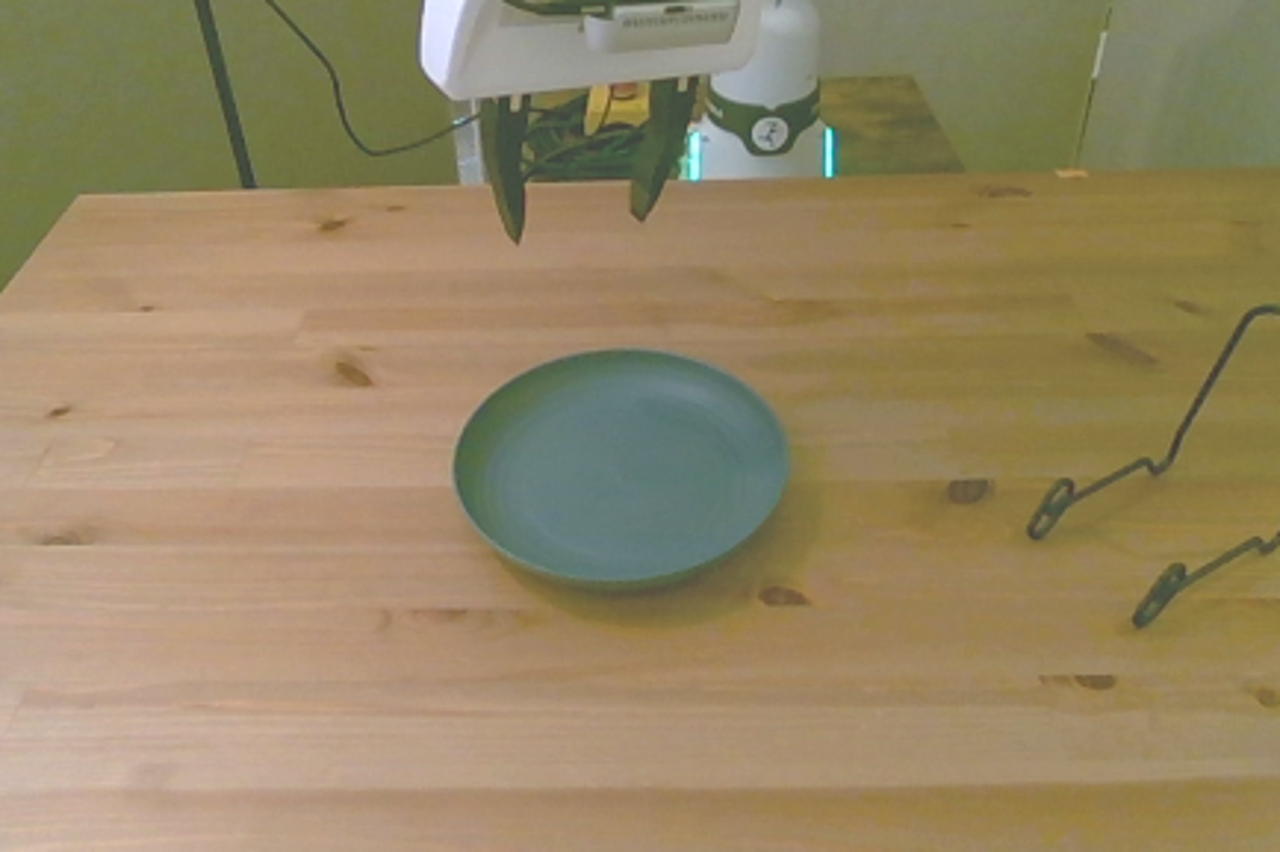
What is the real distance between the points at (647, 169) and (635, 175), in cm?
1.5
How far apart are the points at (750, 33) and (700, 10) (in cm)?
4.0
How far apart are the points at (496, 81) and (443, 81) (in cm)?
2.9
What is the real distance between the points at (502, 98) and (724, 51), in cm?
13.6
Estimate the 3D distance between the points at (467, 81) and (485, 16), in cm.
3.5
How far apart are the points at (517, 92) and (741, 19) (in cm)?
13.9
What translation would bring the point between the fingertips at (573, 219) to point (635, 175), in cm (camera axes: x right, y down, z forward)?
3.8, -2.7, 0.7
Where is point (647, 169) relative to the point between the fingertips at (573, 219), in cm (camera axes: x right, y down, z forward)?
4.4, -3.0, -0.7
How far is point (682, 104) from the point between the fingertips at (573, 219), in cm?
9.5
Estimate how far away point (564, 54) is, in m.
0.620
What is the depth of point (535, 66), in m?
0.615
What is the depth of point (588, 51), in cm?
62.6
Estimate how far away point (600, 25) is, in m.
0.621
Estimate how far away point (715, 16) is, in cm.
65.4
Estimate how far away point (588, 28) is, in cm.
61.9
